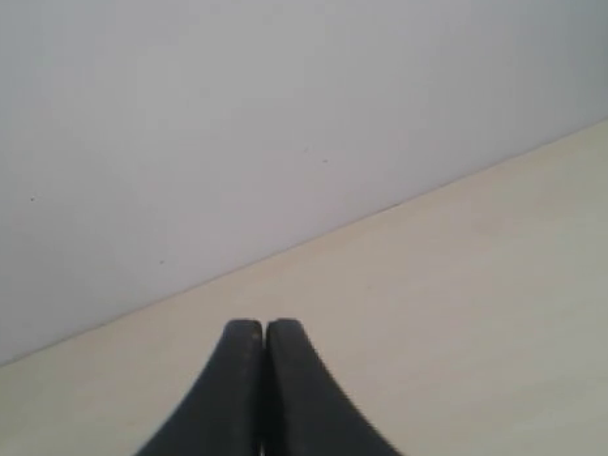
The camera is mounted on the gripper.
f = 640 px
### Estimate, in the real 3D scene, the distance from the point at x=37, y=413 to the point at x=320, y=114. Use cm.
about 39.1 cm

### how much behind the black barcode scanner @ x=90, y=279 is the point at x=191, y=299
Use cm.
not in view

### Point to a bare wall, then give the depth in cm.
x=238, y=56, 58.9 cm

